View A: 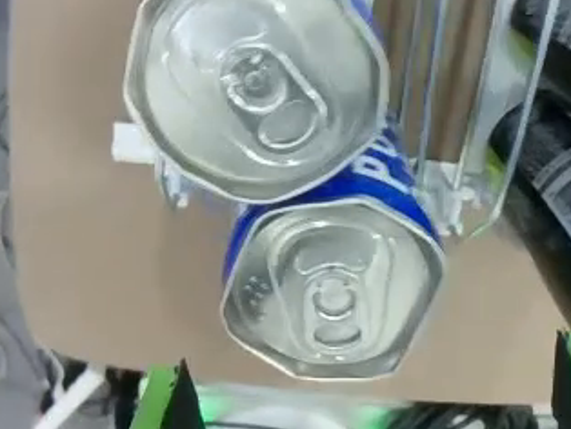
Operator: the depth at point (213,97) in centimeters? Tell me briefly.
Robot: Maybe 12.5 cm.
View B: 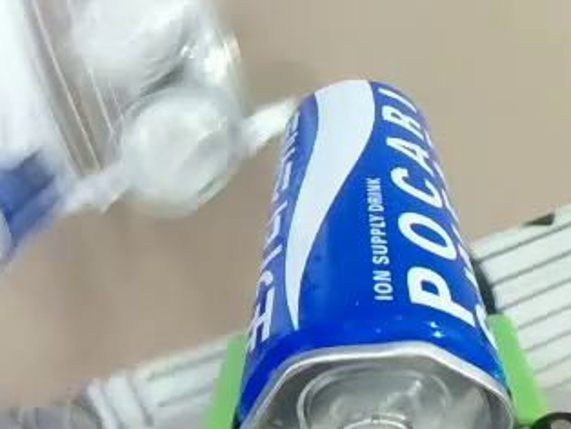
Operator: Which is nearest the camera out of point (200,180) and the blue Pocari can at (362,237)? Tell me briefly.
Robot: The blue Pocari can at (362,237).
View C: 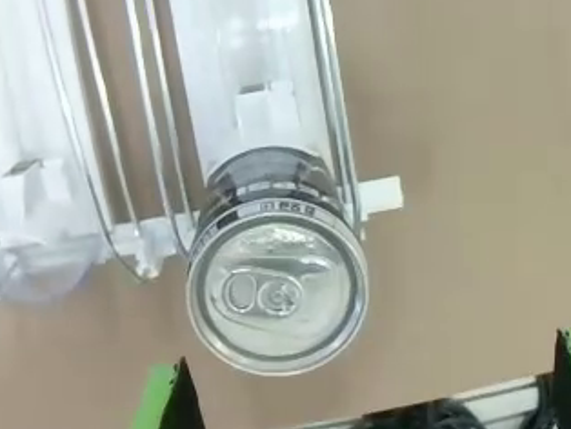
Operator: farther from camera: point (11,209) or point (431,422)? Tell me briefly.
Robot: That would be point (431,422).
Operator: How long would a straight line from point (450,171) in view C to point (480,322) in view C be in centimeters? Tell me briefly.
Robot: Around 9.4 cm.
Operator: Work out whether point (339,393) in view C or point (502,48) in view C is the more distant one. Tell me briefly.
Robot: Point (339,393) in view C.
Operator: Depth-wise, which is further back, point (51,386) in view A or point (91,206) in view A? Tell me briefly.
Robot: Point (51,386) in view A is further away.
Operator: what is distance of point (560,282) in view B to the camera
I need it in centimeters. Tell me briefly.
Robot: Estimated at 65.1 cm.
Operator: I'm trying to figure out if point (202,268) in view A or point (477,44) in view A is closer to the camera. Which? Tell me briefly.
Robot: Should be point (477,44) in view A.
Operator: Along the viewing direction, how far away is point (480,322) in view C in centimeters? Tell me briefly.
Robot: About 36.7 cm from the camera.
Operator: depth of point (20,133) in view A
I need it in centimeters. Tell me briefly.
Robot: Approximately 28.4 cm.
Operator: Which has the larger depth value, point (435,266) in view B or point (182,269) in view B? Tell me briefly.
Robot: It's point (182,269) in view B.
